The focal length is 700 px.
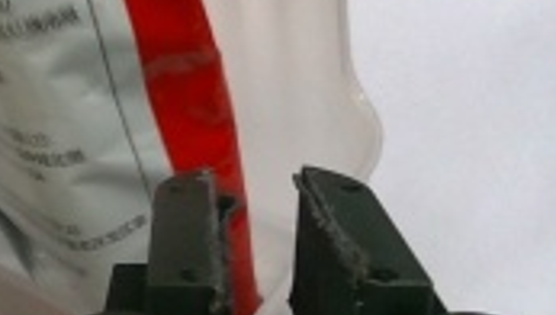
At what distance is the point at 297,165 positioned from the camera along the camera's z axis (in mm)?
202

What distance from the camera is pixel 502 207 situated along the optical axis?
220 mm

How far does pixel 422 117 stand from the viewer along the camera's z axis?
253 millimetres

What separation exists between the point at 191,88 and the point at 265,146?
8.8 centimetres

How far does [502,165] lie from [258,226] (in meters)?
0.081

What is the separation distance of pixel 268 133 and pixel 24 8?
0.109 meters

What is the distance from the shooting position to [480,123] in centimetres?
24.8

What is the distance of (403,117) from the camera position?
0.831 ft

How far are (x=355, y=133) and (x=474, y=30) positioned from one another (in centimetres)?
13.4

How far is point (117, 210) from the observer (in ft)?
0.389

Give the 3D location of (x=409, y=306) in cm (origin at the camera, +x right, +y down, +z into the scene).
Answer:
(1.4, 1.6, 7.5)

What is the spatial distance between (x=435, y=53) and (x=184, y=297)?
8.87 inches

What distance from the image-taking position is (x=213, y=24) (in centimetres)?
18.7

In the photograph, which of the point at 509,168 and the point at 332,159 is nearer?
the point at 332,159

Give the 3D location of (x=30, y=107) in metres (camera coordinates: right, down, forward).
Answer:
(-0.039, -0.008, 0.106)

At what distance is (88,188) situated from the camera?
0.377 ft

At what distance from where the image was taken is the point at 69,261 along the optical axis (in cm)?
11.4

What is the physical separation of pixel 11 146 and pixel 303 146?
97 mm

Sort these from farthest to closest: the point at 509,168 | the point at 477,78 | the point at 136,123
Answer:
1. the point at 477,78
2. the point at 509,168
3. the point at 136,123

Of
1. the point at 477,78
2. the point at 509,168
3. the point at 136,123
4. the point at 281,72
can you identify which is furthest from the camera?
the point at 477,78

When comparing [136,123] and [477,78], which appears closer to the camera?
[136,123]

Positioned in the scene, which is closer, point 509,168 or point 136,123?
point 136,123

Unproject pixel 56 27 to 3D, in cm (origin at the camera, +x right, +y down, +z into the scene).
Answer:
(-3.3, -1.9, 10.2)
